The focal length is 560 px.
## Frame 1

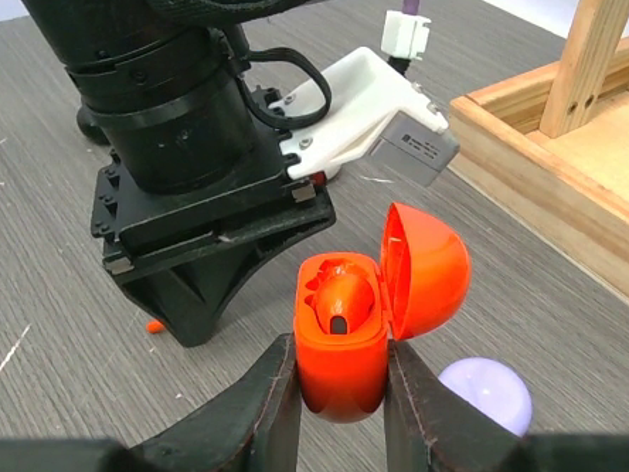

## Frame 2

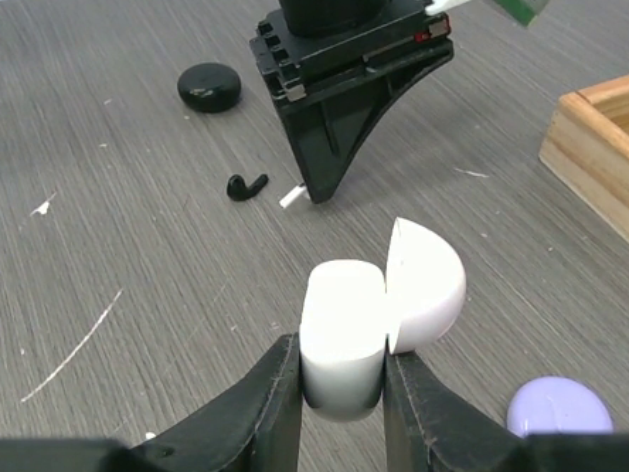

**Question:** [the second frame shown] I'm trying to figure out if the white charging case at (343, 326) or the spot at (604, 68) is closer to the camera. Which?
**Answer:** The white charging case at (343, 326), it seems.

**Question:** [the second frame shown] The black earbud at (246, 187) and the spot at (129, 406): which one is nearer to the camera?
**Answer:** The closer one is the spot at (129, 406).

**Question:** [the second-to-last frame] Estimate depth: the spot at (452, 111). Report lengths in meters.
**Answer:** About 0.396 metres.

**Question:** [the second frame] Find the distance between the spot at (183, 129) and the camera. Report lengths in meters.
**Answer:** Roughly 0.435 metres from the viewpoint.

